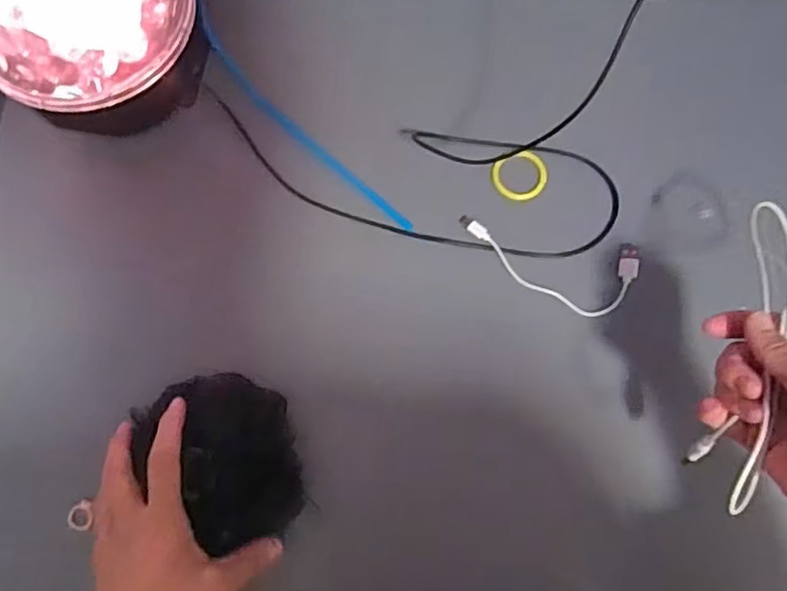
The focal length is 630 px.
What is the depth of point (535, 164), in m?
0.507
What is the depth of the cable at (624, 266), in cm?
49.4
